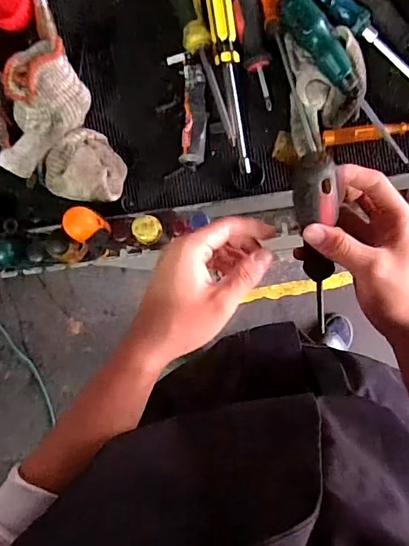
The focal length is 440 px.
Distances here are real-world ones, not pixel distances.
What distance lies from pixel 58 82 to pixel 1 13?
0.128 metres

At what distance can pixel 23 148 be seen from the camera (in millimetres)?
448

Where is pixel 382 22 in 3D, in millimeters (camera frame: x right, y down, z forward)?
(172, -234, 436)

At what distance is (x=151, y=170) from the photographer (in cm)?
48.4

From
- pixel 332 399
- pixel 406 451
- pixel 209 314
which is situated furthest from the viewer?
pixel 209 314

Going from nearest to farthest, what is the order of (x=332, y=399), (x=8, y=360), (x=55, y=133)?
(x=332, y=399) → (x=55, y=133) → (x=8, y=360)

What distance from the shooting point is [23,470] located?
36.0 cm

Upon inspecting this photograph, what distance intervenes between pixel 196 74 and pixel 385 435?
383 millimetres

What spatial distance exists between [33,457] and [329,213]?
0.305 meters

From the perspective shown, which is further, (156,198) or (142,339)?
(156,198)

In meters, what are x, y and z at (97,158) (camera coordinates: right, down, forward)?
(-0.098, -0.105, 0.462)

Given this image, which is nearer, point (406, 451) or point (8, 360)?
point (406, 451)

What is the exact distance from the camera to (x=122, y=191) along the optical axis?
1.565 feet

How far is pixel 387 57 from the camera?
0.438m

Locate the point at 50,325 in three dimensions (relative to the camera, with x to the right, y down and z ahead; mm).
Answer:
(-494, 184, 1540)

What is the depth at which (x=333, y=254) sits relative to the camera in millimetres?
337

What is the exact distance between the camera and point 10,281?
1.528m

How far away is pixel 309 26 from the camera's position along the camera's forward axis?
0.420 m

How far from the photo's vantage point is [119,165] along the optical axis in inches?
18.75

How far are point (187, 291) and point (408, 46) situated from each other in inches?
12.94

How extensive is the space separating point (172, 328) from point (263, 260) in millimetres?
91

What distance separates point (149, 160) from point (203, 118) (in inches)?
2.72

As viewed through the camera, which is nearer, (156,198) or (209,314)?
(209,314)
